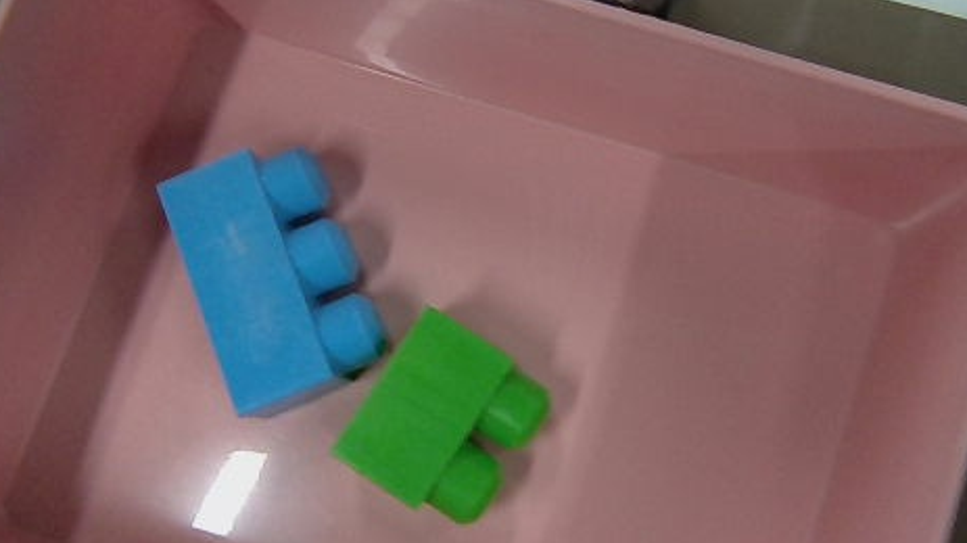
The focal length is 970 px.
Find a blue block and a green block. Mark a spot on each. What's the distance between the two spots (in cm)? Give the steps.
Blue block: pixel (270, 264), depth ≈ 35.7 cm
Green block: pixel (447, 389), depth ≈ 34.8 cm
Difference in the image plane ≈ 8.0 cm
Depth difference = 35.7 - 34.8 = 0.9 cm
Distance = √(difference in the image plane² + depth difference²) = √(8.0² + 0.9²) = 8.1 cm
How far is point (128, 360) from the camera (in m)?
0.39
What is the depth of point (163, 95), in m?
0.41
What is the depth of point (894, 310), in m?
0.35
